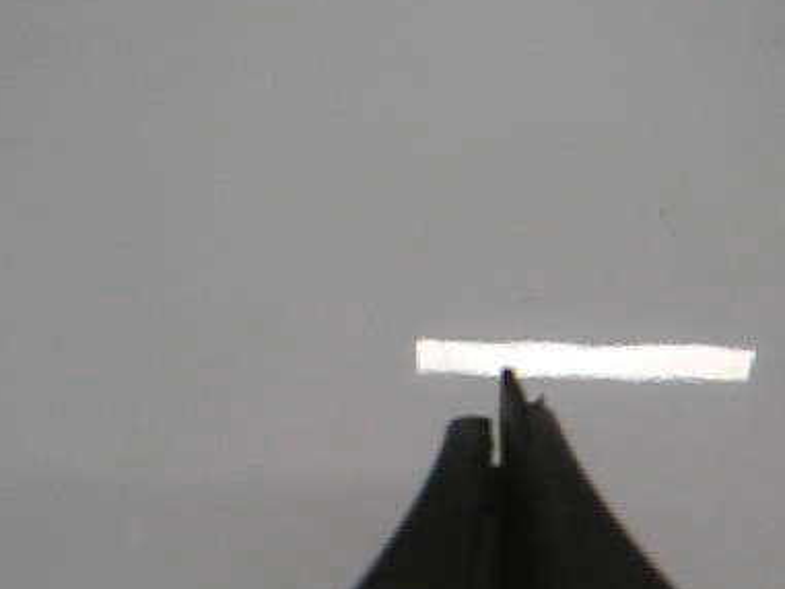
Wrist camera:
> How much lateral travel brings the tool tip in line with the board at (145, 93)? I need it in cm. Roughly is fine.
Left: 13 centimetres
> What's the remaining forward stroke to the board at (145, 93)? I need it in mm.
~251 millimetres
